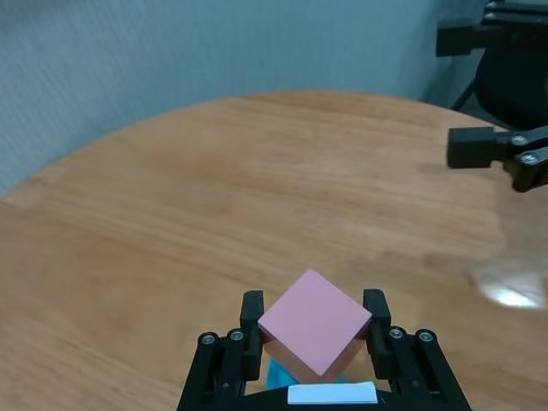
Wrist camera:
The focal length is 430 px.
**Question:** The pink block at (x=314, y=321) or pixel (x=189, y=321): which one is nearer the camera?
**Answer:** pink block at (x=314, y=321)

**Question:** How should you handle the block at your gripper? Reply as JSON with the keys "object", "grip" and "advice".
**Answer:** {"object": "pink cube", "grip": "gentle but firm, with one finger on each side", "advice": "Keep it steady while moving, and lower it onto the table before letting go."}

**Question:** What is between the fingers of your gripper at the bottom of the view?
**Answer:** A pink cube.

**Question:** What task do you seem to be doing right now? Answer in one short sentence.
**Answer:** I seem to be picking up or moving a small block above a wooden table.

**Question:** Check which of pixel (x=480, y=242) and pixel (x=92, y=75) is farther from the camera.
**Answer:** pixel (x=92, y=75)

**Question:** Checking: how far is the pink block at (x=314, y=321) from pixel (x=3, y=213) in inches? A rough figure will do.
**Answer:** 14

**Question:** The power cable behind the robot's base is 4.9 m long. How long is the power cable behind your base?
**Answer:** 4.9 m

